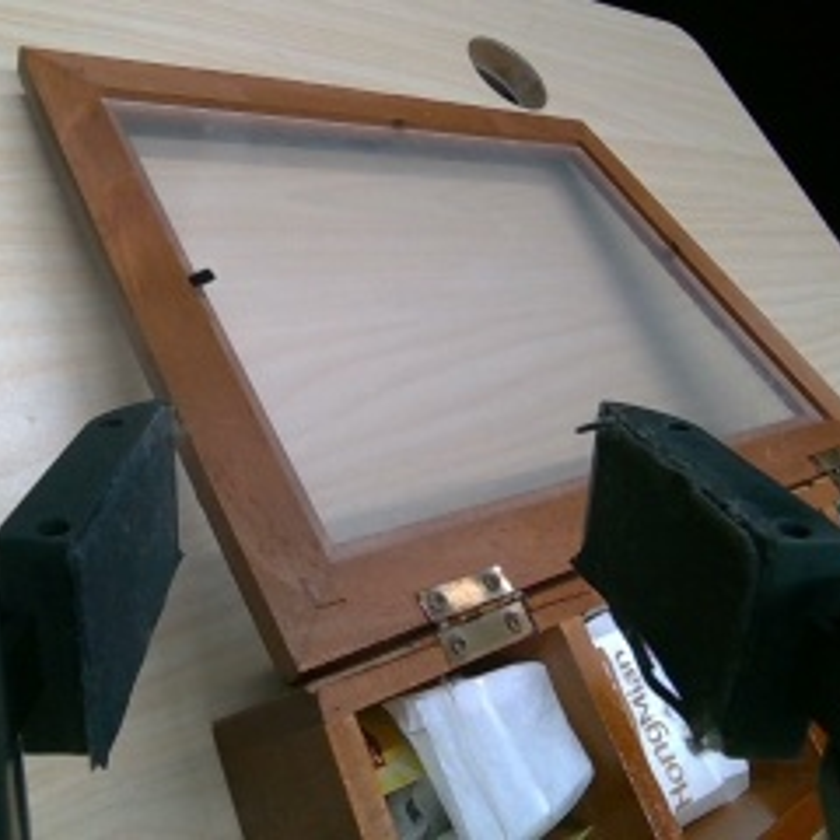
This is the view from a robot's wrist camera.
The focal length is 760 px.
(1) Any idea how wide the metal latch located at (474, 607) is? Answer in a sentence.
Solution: A grasp on the metal latch located at (474, 607) requires a jaw opening of about 0.015 meters.
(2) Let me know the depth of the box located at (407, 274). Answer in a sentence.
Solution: Seen from the camera, the box located at (407, 274) lies at a depth of 0.274 meters.
